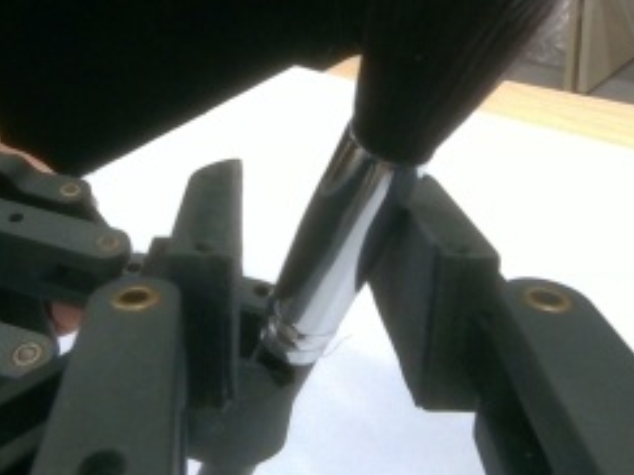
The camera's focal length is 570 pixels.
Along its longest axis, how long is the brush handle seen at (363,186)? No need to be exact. 3 cm
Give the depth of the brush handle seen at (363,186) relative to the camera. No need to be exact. 8 cm
